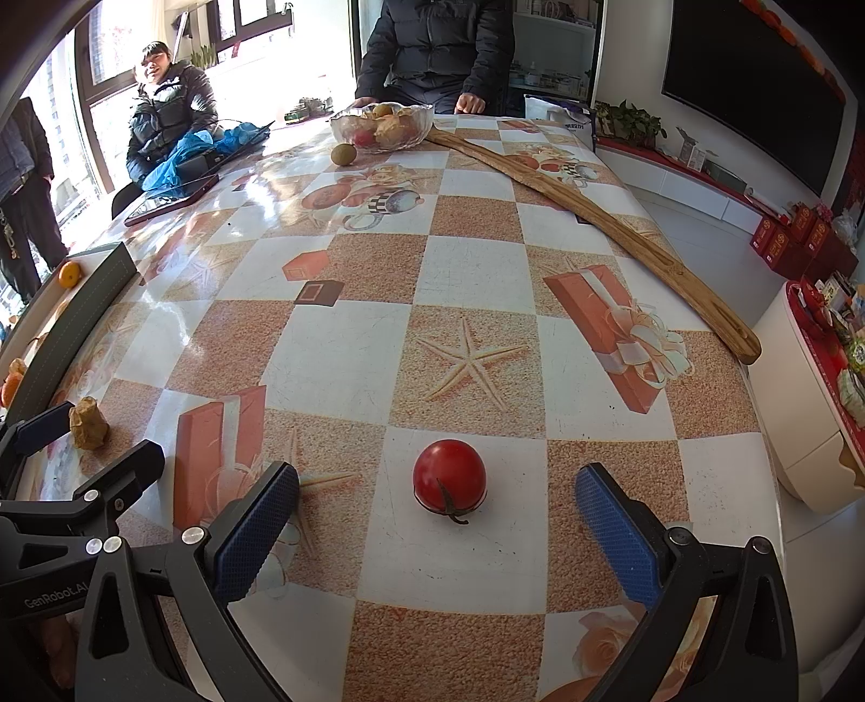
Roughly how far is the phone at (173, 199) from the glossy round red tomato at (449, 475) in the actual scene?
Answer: 48.4 centimetres
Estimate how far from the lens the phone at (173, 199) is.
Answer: Estimated at 29.8 centimetres.
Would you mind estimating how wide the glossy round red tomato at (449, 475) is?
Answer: Best guess: 2.4 centimetres.
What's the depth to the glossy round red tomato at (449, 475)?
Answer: 9.7 centimetres.
